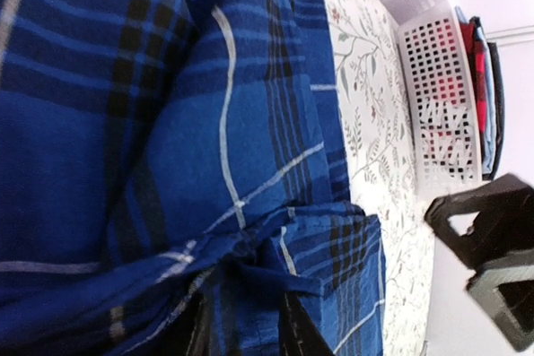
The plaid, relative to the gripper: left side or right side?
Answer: left
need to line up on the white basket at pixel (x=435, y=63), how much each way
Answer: right: 26.6 cm / up: 4.4 cm
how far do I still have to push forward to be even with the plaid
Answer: approx. 1.0 cm
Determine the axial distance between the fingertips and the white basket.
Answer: approx. 31.6 cm
